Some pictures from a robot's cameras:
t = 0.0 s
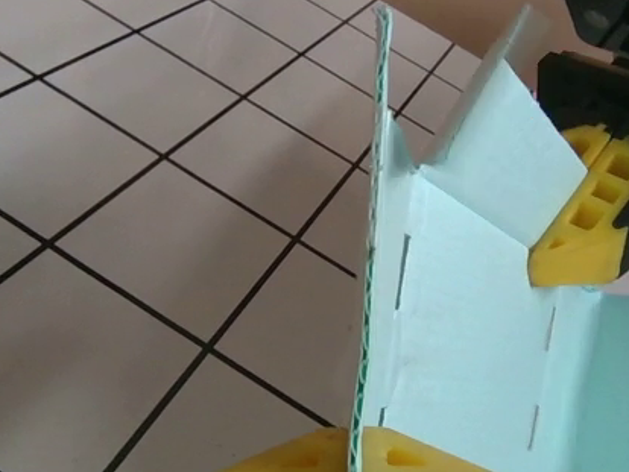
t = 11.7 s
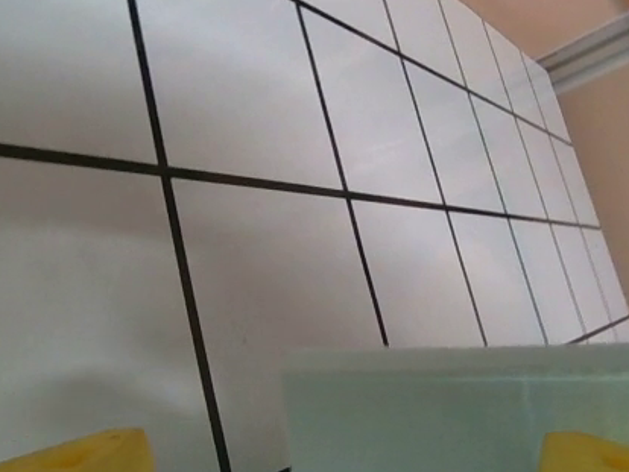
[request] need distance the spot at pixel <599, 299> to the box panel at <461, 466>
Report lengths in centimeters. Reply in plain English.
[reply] 51.5 cm
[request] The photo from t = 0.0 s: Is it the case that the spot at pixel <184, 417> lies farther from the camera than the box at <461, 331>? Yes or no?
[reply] Yes
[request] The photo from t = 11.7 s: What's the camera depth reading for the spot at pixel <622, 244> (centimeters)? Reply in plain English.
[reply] Depth: 69.5 cm.
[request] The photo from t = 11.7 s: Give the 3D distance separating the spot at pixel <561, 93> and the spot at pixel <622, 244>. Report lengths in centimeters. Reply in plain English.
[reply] approx 20.3 cm
